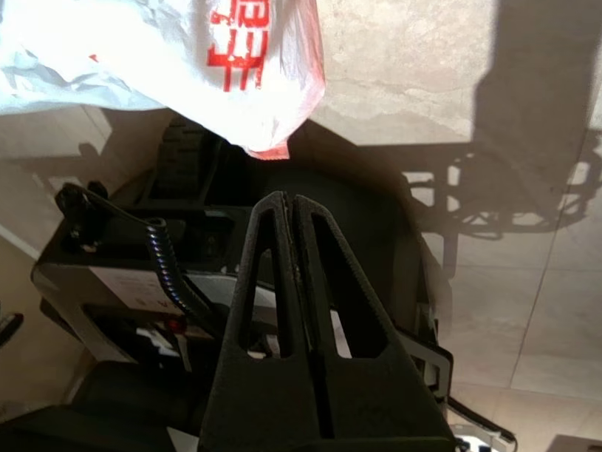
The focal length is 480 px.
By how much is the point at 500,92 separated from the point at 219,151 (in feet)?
1.01

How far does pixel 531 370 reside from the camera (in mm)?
1083

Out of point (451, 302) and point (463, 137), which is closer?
point (463, 137)

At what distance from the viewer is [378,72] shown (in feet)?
1.69

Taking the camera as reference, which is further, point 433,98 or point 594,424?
point 594,424

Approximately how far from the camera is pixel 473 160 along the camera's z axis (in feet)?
1.97

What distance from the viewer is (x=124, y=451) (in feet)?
1.27

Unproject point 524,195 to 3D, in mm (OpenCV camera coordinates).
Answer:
(280, -39, 634)

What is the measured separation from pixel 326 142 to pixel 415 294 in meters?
0.24

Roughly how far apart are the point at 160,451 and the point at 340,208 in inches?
13.34

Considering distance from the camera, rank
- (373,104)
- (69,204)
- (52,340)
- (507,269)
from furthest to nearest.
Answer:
(52,340) → (507,269) → (373,104) → (69,204)

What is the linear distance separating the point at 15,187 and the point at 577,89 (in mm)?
886

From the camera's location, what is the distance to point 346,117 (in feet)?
1.89

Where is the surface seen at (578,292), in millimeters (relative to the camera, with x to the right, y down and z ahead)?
(435, 105, 795)

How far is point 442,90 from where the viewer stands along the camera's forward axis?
1.712ft

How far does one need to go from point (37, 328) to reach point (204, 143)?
80.9 centimetres

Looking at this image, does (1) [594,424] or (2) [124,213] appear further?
(1) [594,424]

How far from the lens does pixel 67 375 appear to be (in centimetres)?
112.5

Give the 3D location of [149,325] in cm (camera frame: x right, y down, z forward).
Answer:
(-18.5, 12.0, 56.6)

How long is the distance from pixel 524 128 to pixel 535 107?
0.098 ft

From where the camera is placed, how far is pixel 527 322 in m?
0.91

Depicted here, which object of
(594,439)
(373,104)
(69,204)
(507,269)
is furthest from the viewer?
(594,439)

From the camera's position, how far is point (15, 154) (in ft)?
2.49
